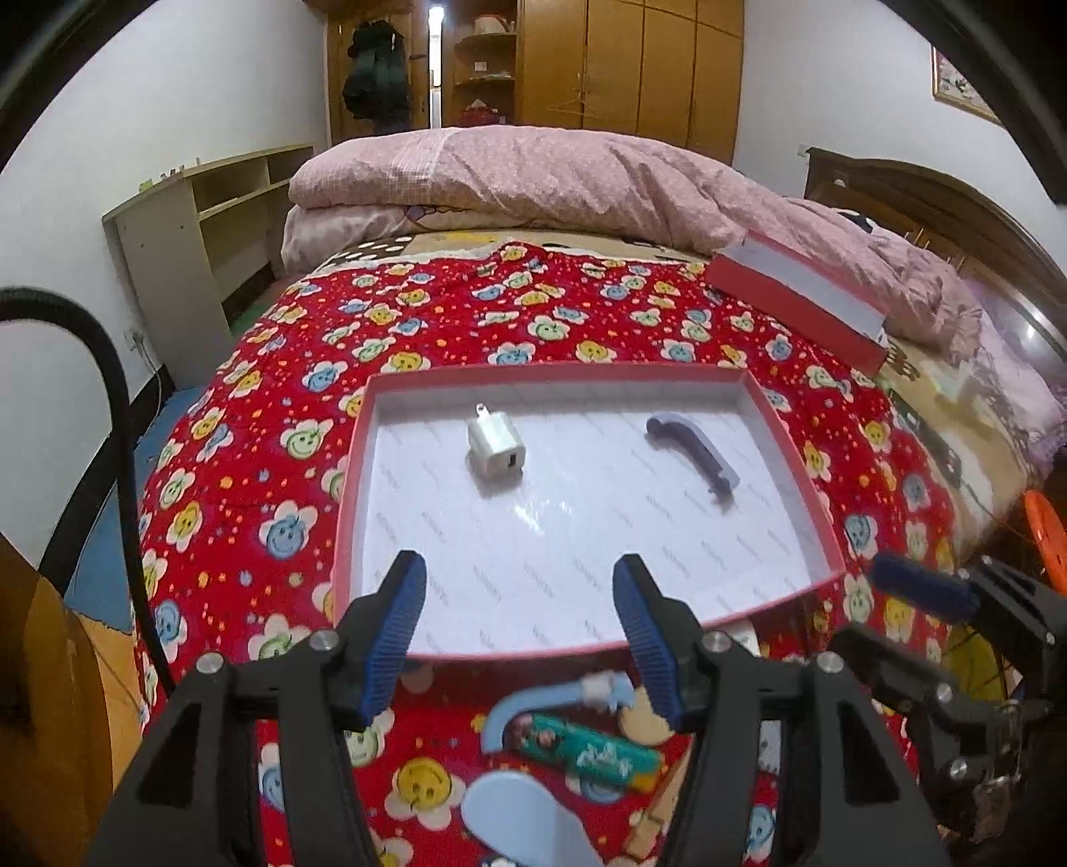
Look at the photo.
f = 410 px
[request] If you rotated this photo by 180 degrees, would the curved lilac plastic handle be the lower of the two, compared with the green printed tube?
[reply] yes
[request] Does the green printed tube fall short of being as close to the camera as the curved lilac plastic handle?
[reply] no
[request] Which is safer from a crop that removes the top part of the photo, the curved lilac plastic handle or the green printed tube?
[reply] the green printed tube
